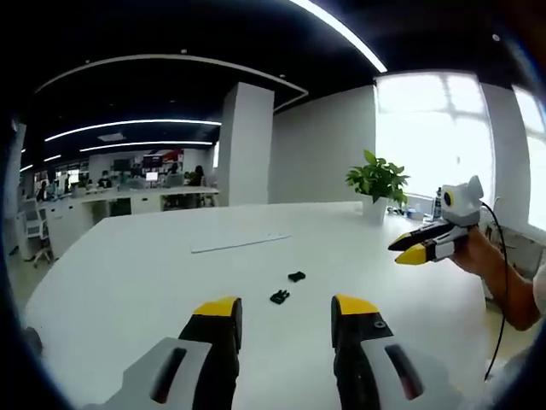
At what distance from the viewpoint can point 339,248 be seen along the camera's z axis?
48.3 cm

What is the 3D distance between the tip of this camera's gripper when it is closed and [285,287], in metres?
0.183

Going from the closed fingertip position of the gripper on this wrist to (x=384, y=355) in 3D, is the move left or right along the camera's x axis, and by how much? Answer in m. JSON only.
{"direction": "right", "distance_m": 0.042}

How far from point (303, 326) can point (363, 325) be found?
158 millimetres

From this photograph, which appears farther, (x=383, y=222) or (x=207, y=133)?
(x=207, y=133)

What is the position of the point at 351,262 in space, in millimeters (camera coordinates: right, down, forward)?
(162, 109, 391)

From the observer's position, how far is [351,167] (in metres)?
2.461

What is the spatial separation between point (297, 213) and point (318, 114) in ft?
8.580

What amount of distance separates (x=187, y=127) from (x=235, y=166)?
3.489 m

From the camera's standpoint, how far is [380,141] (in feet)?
6.953

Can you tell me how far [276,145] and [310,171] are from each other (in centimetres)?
116.2

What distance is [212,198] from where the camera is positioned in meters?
3.153

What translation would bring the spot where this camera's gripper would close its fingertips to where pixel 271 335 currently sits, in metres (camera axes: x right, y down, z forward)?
(-0.009, 0.093, 0.059)

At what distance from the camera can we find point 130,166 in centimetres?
389.7

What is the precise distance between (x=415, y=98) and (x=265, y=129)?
2368mm

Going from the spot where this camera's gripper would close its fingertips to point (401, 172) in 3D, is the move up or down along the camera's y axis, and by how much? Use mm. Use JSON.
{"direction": "up", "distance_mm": 278}

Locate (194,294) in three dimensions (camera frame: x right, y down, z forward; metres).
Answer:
(-0.136, 0.123, 0.243)

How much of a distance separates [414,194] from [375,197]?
1610mm

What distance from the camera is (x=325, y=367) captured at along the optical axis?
0.134m

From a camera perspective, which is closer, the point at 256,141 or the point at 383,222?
the point at 383,222

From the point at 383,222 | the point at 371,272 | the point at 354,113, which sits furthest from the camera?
the point at 354,113

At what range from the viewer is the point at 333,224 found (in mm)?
747

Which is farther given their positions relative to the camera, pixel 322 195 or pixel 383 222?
pixel 322 195

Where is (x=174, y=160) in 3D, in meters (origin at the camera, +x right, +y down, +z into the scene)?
(-3.274, -1.703, 4.657)

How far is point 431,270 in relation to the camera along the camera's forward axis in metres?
0.321

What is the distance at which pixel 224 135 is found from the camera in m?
2.657

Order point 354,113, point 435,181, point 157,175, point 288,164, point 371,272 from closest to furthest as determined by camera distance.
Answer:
point 371,272, point 435,181, point 354,113, point 288,164, point 157,175
